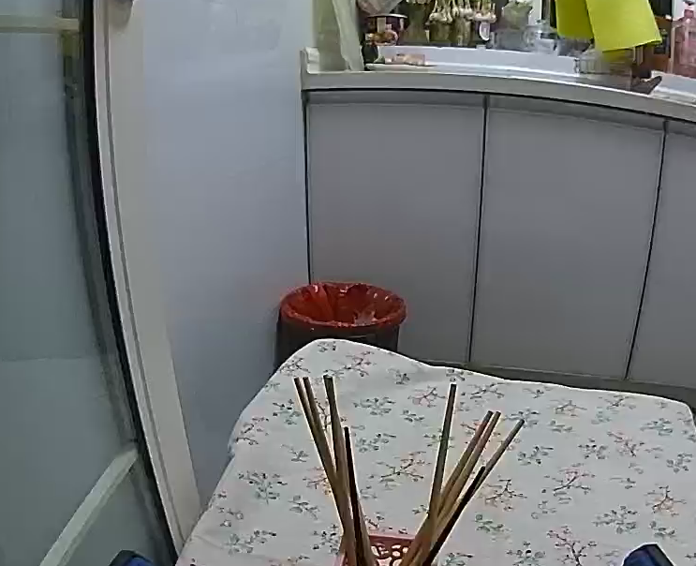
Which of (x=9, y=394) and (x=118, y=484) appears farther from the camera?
(x=118, y=484)

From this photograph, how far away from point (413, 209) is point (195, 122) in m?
0.609

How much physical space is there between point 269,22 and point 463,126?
46.1 cm

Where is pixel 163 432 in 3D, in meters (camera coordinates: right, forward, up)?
(-0.177, 0.516, -0.136)

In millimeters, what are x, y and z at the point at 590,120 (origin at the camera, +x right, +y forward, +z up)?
(505, 1131, 368)

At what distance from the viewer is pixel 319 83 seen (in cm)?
123.0

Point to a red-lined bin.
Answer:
(342, 314)

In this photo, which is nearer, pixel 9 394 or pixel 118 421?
pixel 9 394

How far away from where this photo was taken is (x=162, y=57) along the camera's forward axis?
2.281 feet

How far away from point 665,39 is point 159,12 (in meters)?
1.555

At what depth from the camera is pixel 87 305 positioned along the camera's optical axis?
1.408ft

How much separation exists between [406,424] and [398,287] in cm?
64.9

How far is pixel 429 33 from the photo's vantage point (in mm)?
1680

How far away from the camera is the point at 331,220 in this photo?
133.8 centimetres

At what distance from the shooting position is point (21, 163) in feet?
1.107

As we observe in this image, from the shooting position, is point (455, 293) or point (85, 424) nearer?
point (85, 424)

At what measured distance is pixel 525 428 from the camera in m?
0.707

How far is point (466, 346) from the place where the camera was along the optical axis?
1358 mm
